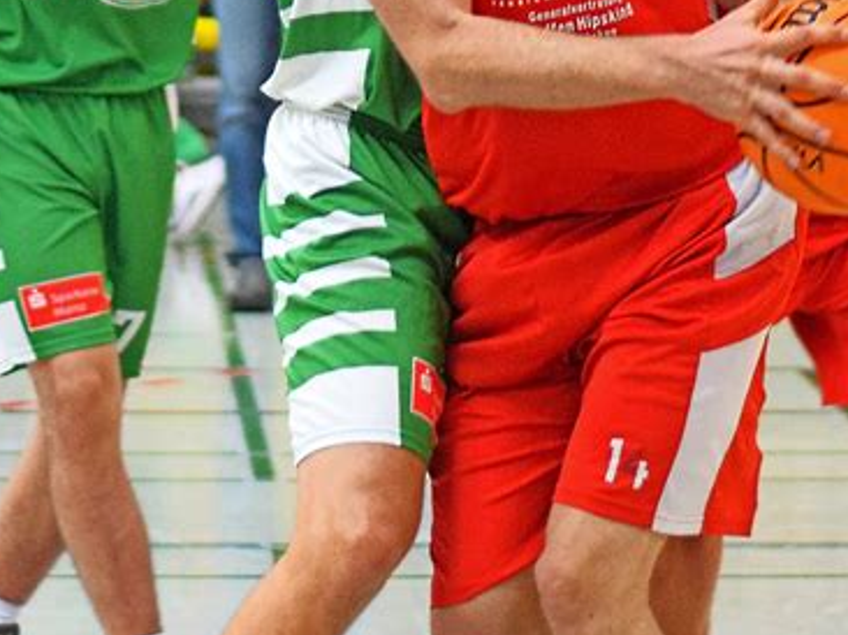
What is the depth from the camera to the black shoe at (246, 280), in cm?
1517.8
